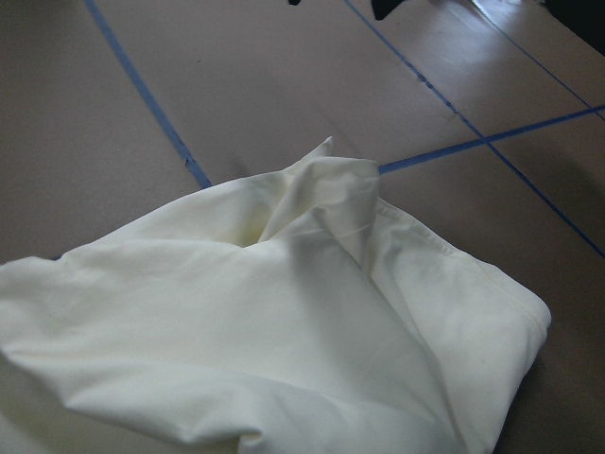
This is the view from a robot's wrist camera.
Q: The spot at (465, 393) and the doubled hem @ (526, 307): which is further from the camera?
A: The doubled hem @ (526, 307)
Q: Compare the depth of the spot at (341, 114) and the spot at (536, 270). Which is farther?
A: The spot at (341, 114)
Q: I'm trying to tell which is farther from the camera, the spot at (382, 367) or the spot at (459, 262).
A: The spot at (459, 262)
